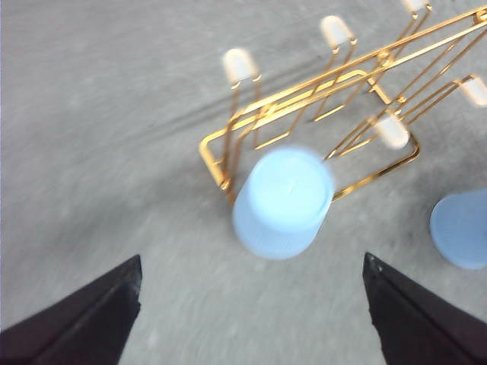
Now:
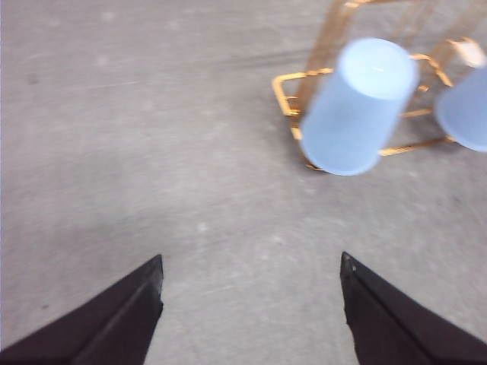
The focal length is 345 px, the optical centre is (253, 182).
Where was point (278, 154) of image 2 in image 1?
[218, 233]
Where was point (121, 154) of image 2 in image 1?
[48, 281]
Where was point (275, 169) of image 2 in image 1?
[217, 252]
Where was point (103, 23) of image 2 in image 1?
out of view
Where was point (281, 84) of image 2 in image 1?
[207, 147]
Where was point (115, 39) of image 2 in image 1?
[11, 140]
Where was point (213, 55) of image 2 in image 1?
[126, 130]
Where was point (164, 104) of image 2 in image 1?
[83, 206]
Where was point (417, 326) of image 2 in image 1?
on the gripper
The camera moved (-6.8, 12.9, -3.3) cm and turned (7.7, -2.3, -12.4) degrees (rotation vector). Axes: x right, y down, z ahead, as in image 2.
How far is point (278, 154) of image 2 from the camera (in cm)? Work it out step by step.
In image 1: (218, 233)
Lens distortion: small
Without the rotation = (218, 233) rotated by (-7.7, 2.3, 12.4) degrees = (216, 273)
Parallax in y = 273 - 154 = 119 px
Pixels from centre = 273 - 182 = 91 px
Depth = (focal length * move down - pixels from centre * move ahead) / parallax = (345 * 12.9 - 91 * (-3.3)) / 119 = (4450.5 - (-300.3)) / 119 = 4750.8 / 119 = 39.9 cm
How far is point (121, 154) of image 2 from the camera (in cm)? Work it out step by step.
In image 1: (48, 281)
Lens distortion: small
Without the rotation = (48, 281) rotated by (-7.7, 2.3, 12.4) degrees = (37, 283)
Parallax in y = 283 - 154 = 129 px
Pixels from centre = 283 - 182 = 101 px
Depth = (focal length * move down - pixels from centre * move ahead) / parallax = (345 * 12.9 - 101 * (-3.3)) / 129 = (4450.5 - (-333.3)) / 129 = 4783.8 / 129 = 37.1 cm
